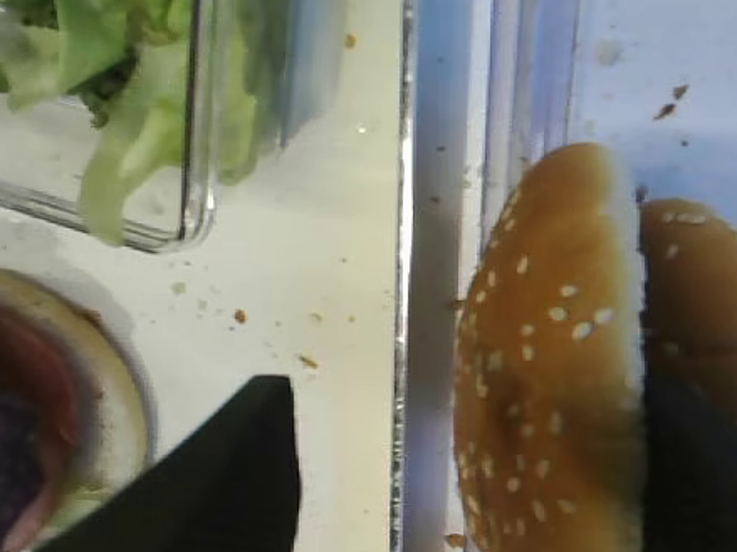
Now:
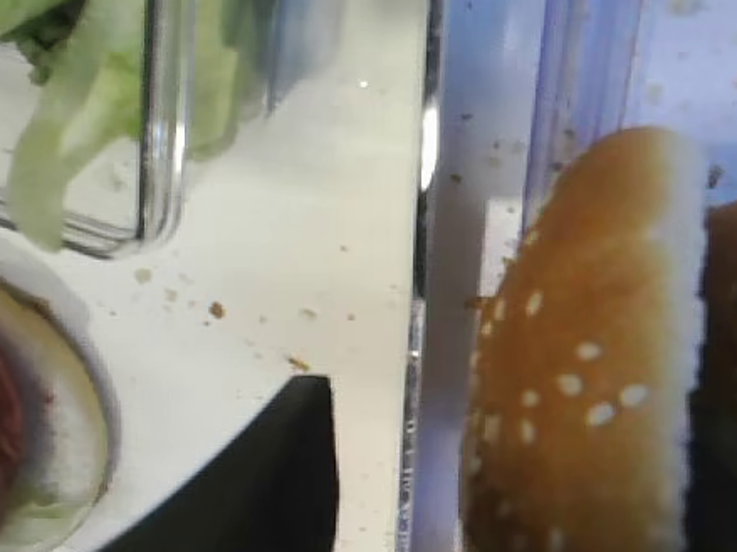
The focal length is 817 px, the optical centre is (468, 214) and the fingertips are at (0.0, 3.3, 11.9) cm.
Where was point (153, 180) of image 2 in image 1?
[192, 194]
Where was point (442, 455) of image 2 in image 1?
[430, 442]
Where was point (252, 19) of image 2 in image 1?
[268, 72]
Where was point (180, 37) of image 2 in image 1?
[213, 85]
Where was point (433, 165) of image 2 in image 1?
[410, 184]
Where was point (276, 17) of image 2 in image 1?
[287, 71]
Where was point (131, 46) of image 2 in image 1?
[174, 94]
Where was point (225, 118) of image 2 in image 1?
[247, 149]
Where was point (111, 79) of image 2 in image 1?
[160, 117]
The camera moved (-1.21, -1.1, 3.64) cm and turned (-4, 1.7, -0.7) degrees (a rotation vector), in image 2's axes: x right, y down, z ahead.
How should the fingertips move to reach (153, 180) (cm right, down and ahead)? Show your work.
Match in image 1: (192, 194)
Lens distortion: small
Corrected for the turn = (192, 194) rotated by (4, -1.7, 0.7) degrees = (164, 133)
Parallax in y = 133 - 180 = -47 px
Pixels from centre = 133 - 214 = -81 px
Depth = (focal length * move down - pixels from centre * move ahead) / parallax = (817 * (-1.1) - (-81) * 3.64) / (-47) = (-898.7 - (-294.84)) / (-47) = -603.86 / (-47) = 12.8 cm
Right of the camera = (x - centre x) * depth / focal length = (153 - 468) * 12.8 / 817 = -4.9 cm
Down from the camera = (y - centre y) * depth / focal length = (180 - 214) * 12.8 / 817 = -0.5 cm
Offset = (right, down, depth) - fingertips = (-4.9, -0.5, 12.8) - (0.0, 3.3, 11.9) = (-4.9, -3.8, 0.9) cm
Would closing now pinch that exact spot? no
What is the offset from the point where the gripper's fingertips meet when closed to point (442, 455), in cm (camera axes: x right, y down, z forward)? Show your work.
Match in image 1: (430, 442)
Lens distortion: small
Corrected for the turn = (430, 442) rotated by (4, -1.7, 0.7) degrees = (404, 381)
Parallax in y = 381 - 455 = -74 px
Pixels from centre = 381 - 214 = 167 px
Depth = (focal length * move down - pixels from centre * move ahead) / parallax = (817 * (-1.1) - 167 * 3.64) / (-74) = (-898.7 - 607.88) / (-74) = -1506.58 / (-74) = 20.4 cm
Right of the camera = (x - centre x) * depth / focal length = (442 - 468) * 20.4 / 817 = -0.6 cm
Down from the camera = (y - centre y) * depth / focal length = (455 - 214) * 20.4 / 817 = 6.0 cm
Offset = (right, down, depth) - fingertips = (-0.6, 6.0, 20.4) - (0.0, 3.3, 11.9) = (-0.6, 2.7, 8.5) cm
Would closing now pinch that exact spot? no
